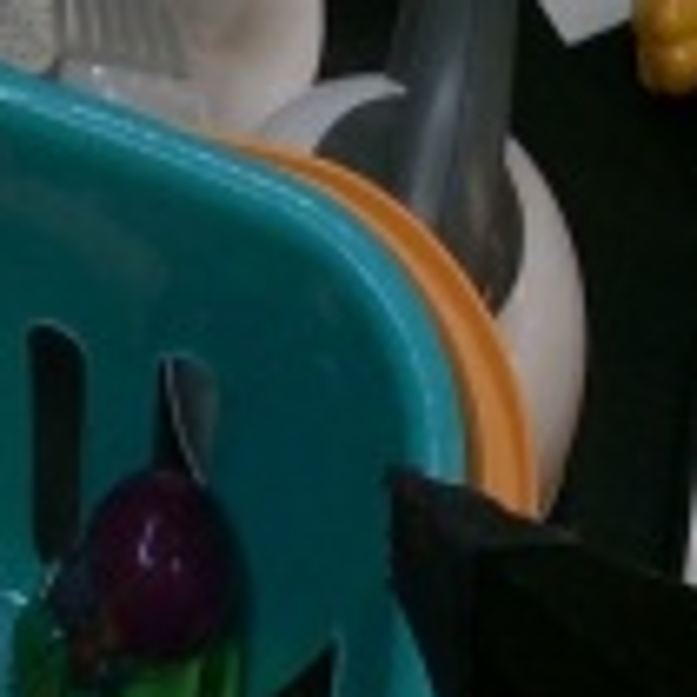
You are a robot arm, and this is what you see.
### what's the real distance point x=660, y=394 to point x=89, y=693
Measure in millimetres. Just the number.
199

### Which object, point x=660, y=394 or point x=89, y=693, has more distance to the camera?
point x=660, y=394

### How far do you reckon point x=308, y=454 is from point x=414, y=355, in millimetres? Just the number.
42

### How far is point x=242, y=69 located from point x=195, y=401, in millimetres? Just the number.
158

### How far back from the lens is point x=308, y=454, in millimetres? Just the number.
226

### Can you tell me whether point x=235, y=235 or point x=242, y=69 is closer to the camera?
point x=235, y=235

